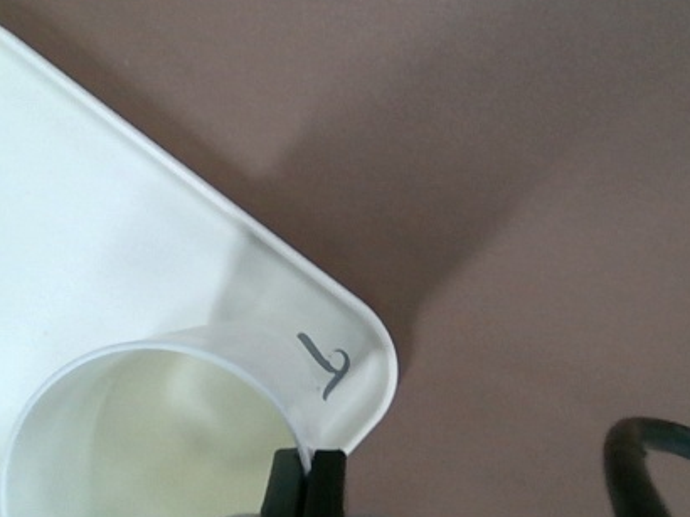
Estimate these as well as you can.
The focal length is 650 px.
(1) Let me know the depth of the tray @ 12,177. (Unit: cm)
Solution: Approximately 23.3 centimeters
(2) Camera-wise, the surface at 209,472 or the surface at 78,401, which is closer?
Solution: The surface at 78,401
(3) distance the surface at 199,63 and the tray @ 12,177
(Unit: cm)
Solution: Approximately 8.0 centimeters
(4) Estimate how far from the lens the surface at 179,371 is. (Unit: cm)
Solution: Approximately 23.0 centimeters
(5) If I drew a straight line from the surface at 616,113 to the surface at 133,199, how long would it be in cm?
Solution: Approximately 17.1 centimeters
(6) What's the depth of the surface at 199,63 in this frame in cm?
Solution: Approximately 22.2 centimeters
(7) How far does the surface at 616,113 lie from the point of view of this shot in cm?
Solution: Approximately 22.1 centimeters
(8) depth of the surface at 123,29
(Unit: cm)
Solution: Approximately 22.0 centimeters
